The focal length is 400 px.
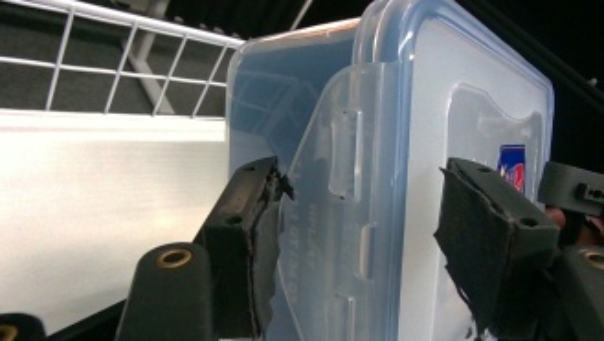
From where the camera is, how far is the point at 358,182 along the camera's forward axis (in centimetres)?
11.2

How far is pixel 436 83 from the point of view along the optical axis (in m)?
0.141

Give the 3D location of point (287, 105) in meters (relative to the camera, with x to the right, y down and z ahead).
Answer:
(-0.005, -0.025, 0.155)

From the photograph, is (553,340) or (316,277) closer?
(553,340)

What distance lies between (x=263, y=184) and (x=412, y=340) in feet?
0.286

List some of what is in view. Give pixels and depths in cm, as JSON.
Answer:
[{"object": "lid latch", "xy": [346, 154], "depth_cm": 11.5}]

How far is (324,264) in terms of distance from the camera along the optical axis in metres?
0.131

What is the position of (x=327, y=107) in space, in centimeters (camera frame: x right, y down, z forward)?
(0.8, -1.9, 12.1)

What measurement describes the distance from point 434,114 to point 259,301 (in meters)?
0.095

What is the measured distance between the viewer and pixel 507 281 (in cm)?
7.4

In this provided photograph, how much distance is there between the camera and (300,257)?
14.2 centimetres

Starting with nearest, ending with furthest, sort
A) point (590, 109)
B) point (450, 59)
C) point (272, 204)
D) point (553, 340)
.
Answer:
point (553, 340)
point (272, 204)
point (450, 59)
point (590, 109)

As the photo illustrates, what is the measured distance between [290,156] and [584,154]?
3.521ft

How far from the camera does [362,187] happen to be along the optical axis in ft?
0.364

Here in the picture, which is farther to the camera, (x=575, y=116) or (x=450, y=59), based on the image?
(x=575, y=116)

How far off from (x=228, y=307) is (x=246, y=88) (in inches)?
4.29

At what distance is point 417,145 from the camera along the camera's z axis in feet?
0.418

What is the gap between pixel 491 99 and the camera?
200mm
